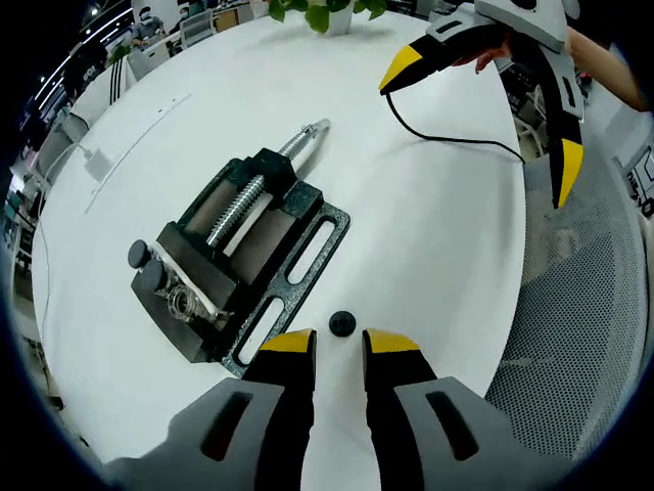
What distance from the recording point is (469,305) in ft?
0.501

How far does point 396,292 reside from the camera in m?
0.157

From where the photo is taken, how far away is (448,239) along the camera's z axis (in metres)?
0.175

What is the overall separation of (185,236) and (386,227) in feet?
0.506

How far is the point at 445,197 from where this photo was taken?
0.192 m

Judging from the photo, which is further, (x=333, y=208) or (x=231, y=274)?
(x=333, y=208)

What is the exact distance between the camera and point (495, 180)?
0.210 m

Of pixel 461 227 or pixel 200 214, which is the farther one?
pixel 461 227

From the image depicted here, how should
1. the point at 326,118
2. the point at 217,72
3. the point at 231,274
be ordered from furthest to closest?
the point at 217,72 > the point at 326,118 > the point at 231,274

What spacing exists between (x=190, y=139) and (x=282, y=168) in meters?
0.189

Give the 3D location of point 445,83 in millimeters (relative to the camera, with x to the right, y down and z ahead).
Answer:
(220, -313, 309)

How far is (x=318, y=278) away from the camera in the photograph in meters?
0.157

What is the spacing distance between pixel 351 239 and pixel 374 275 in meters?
0.034

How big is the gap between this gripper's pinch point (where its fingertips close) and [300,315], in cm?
4.2

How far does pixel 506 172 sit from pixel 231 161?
0.342 meters

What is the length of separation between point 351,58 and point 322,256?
40.9 cm

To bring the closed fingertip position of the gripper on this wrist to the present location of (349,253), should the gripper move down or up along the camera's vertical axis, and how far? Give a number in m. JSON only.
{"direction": "up", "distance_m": 0.048}

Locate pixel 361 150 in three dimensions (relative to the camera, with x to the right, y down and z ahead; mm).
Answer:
(27, -91, 210)

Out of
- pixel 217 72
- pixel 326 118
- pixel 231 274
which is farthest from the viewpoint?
pixel 217 72

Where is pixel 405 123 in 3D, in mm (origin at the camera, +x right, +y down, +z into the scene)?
(82, -136, 218)

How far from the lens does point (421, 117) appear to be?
0.244m

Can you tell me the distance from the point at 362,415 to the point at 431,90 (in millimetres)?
448

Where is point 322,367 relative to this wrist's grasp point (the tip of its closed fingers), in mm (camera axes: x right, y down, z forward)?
(-13, 32, 18)

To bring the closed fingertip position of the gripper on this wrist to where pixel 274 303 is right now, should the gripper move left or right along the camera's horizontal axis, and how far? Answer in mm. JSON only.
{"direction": "left", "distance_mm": 48}

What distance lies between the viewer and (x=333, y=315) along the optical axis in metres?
0.144

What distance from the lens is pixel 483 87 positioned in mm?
342
